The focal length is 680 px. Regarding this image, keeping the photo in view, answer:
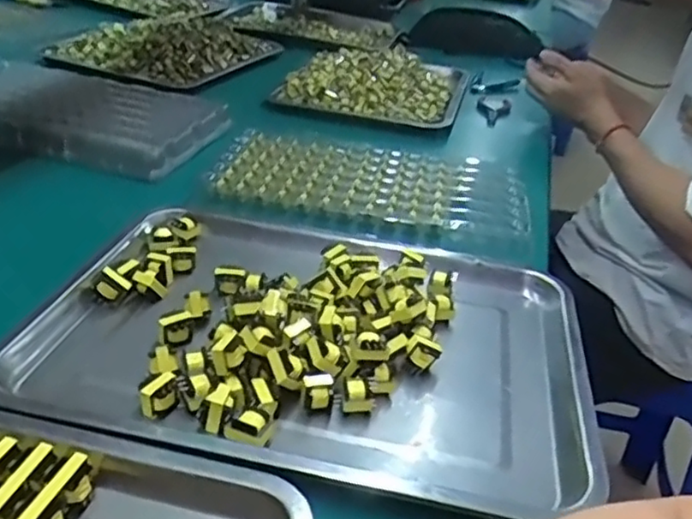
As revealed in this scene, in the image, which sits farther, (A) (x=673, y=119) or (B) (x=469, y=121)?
(B) (x=469, y=121)

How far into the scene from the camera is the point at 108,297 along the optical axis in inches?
20.54

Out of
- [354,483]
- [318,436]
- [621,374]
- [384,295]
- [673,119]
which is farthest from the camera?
[621,374]

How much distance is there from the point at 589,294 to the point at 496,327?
1.708ft

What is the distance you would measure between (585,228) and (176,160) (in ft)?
2.12

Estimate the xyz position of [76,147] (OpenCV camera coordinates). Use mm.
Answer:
(-298, -124, 742)

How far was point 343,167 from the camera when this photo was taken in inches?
30.55

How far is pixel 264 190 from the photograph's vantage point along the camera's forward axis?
0.71 meters

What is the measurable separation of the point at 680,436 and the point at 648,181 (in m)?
0.69

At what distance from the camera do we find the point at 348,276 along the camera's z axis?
57.7cm

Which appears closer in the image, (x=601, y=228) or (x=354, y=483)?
(x=354, y=483)

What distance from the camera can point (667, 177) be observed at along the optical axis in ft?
2.83

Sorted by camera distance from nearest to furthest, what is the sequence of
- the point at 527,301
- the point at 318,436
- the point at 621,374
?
the point at 318,436
the point at 527,301
the point at 621,374

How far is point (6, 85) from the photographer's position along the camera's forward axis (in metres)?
0.85

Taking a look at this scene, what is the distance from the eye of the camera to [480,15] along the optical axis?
1.43m

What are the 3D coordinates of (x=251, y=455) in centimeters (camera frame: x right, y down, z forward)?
(-5.3, 11.0, 38.0)

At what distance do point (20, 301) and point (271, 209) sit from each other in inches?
11.43

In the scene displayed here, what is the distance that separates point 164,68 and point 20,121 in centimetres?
30.7

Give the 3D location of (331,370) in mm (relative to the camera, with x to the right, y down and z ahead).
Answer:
(-9, 73, 448)

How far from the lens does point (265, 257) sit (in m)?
0.63

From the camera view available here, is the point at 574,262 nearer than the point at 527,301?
No

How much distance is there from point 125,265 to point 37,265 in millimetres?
242

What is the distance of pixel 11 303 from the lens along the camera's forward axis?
71.6 cm
